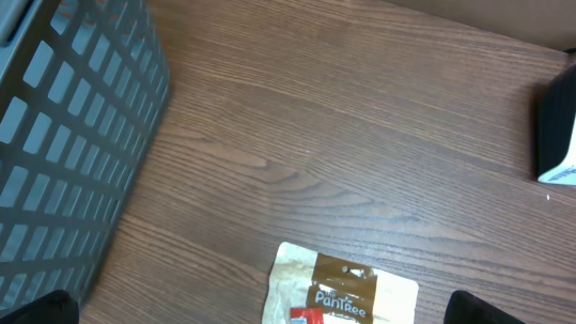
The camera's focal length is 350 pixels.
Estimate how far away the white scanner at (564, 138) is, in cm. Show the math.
Actual size ≈ 11.8 cm
Edges: (564, 72), (564, 184)
Size in the image = 184 - 72 = 112 px
Distance = focal length × actual size / size in the image = 350 × 11.8 / 112 = 36.9 cm
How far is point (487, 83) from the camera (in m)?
0.416
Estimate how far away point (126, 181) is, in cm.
38.4
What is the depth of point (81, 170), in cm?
28.3
